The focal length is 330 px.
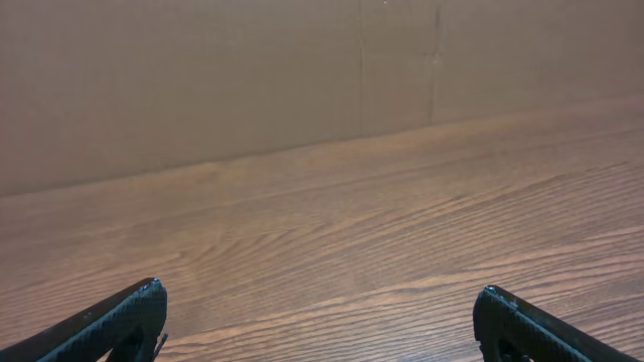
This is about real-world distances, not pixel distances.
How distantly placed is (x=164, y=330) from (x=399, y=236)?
255 millimetres

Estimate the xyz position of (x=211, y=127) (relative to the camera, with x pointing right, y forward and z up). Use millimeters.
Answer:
(-196, 575, 96)

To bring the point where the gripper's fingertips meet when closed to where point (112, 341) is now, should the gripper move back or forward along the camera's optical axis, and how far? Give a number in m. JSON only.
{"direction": "back", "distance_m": 0.023}

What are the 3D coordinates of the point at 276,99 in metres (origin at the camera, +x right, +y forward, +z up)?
(-0.082, 0.575, 0.145)

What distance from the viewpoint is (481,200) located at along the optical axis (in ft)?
1.387

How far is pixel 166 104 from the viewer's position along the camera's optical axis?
54.1cm

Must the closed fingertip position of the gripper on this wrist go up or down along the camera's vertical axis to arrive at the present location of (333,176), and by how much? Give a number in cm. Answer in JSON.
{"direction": "up", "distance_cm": 4.2}

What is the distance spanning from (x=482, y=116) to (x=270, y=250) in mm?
551

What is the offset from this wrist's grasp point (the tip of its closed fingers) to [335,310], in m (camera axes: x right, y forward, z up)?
(0.012, 0.199, -0.082)

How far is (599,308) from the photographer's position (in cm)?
27.3

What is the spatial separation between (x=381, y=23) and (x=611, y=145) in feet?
1.393

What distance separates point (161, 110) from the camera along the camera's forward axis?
544mm

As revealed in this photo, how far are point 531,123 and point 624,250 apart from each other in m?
0.372

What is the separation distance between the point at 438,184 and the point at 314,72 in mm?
282

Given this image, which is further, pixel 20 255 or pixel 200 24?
pixel 200 24

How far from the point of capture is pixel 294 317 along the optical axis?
0.957ft

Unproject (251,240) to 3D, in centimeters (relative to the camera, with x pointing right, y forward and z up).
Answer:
(-8.6, 39.2, -7.1)

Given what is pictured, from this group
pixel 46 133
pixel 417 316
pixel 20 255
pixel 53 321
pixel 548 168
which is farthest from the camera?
pixel 46 133

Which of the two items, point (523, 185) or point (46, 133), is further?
point (46, 133)

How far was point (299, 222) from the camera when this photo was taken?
1.360 feet

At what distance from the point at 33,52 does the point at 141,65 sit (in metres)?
0.141

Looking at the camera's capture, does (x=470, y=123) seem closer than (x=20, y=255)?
No

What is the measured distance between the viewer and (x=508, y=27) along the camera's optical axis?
2.000ft

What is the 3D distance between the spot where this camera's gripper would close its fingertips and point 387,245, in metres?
0.282

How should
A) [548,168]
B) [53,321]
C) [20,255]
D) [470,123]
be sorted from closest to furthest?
[53,321], [20,255], [548,168], [470,123]

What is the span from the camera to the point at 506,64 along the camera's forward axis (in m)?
0.644

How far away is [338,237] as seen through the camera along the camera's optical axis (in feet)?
1.260
